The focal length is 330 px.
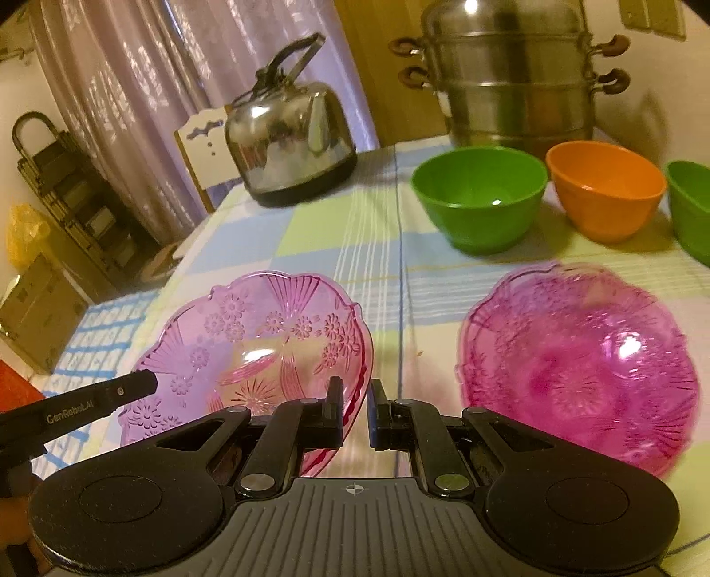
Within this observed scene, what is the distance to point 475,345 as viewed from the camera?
0.21 meters

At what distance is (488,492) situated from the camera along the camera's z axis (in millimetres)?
52

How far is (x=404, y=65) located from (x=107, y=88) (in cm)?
176.0

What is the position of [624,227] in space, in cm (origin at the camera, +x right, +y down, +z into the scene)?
(27.6, -7.9, 24.7)

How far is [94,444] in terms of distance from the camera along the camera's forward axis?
11.46 inches

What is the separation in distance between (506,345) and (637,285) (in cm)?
17.3

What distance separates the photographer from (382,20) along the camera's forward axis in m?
0.45

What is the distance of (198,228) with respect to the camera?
1.53 metres

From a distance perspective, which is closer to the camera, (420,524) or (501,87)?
(420,524)

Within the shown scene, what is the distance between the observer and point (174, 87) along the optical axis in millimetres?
1209

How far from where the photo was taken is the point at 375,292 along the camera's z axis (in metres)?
0.34

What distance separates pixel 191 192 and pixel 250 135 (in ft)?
4.64

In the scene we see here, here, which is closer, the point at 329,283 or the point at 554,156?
the point at 329,283

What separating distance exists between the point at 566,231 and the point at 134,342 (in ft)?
1.93

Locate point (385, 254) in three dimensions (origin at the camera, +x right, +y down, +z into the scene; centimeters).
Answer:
(3.8, -5.9, 38.4)

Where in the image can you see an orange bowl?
(606, 191)

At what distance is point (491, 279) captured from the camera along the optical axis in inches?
12.03

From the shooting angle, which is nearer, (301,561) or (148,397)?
(301,561)
